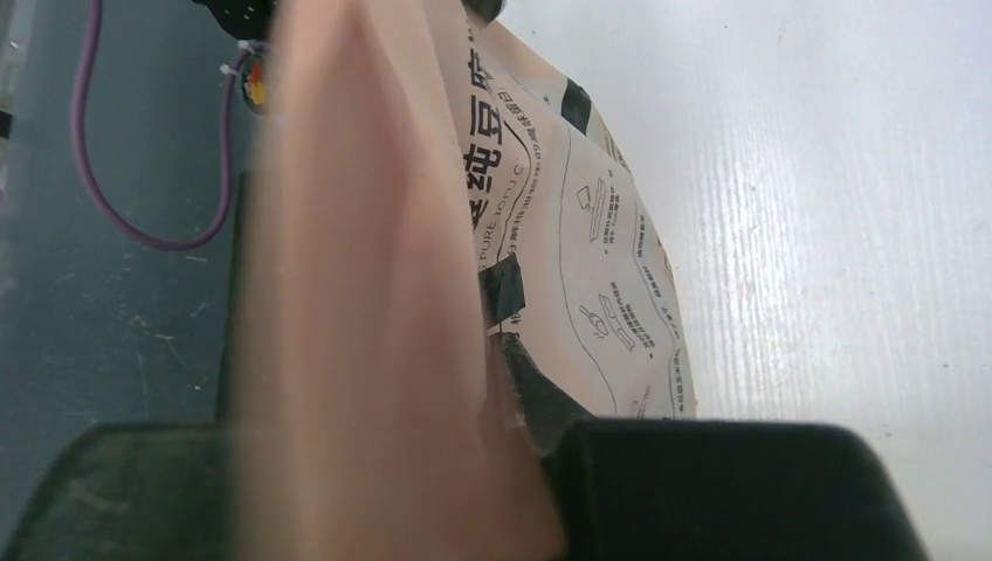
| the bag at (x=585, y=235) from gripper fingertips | 0.054 meters |
